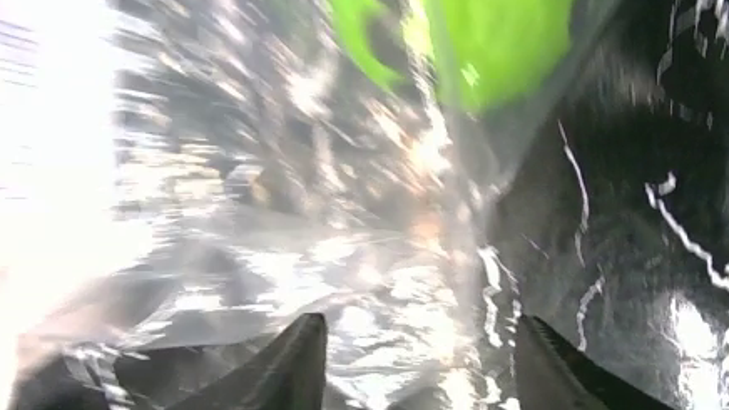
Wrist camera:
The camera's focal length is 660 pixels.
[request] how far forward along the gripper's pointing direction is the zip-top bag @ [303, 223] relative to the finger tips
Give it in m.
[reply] 0.114 metres
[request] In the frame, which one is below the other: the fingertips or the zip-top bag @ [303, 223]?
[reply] the fingertips
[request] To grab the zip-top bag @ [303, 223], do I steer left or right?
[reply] left
